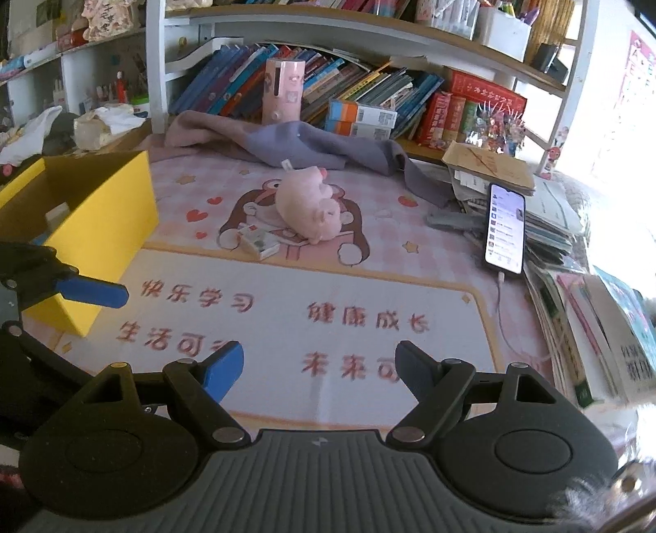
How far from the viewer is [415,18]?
44.2 centimetres

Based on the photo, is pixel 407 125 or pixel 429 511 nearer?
pixel 429 511

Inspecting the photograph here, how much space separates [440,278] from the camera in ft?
1.279

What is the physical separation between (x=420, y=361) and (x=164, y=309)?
28.3 cm

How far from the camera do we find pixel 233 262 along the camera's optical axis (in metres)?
0.366

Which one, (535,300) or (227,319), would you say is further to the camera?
(535,300)

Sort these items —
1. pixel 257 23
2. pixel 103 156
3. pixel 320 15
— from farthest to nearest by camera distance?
1. pixel 257 23
2. pixel 320 15
3. pixel 103 156

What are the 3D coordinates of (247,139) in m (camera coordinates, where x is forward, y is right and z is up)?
(0.523, -0.132, 0.251)

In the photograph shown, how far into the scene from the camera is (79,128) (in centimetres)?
44.0

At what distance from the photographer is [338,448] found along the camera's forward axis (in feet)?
0.166

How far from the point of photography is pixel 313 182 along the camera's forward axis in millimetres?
392

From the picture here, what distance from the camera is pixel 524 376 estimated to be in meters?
0.072

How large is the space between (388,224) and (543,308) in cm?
27.4

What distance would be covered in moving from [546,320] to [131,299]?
0.537m

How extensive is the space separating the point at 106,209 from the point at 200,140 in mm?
341

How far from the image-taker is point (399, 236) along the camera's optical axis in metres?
0.446

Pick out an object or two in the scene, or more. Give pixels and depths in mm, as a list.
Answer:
- pink plush toy [308, 205]: 382 mm
- phone [505, 228]: 417 mm
- small carton [259, 242]: 374 mm

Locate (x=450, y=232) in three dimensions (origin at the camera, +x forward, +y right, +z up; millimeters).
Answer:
(475, 221, 69)
